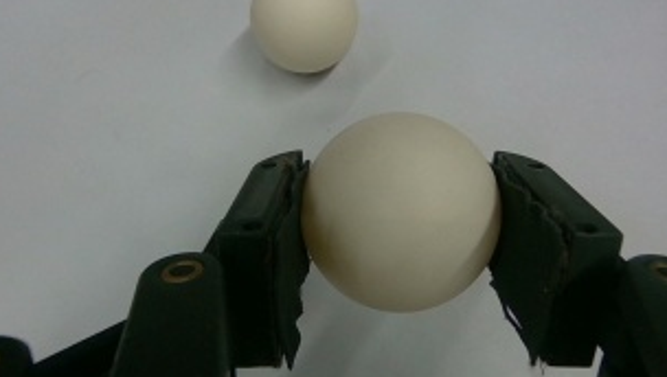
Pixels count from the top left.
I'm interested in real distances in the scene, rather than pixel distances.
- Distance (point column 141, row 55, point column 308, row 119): 78 millimeters.
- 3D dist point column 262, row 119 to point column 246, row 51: 34 millimeters.
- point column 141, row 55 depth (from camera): 201 millimeters.
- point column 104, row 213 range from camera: 175 millimeters.
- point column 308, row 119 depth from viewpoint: 186 millimeters.
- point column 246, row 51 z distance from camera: 199 millimeters.
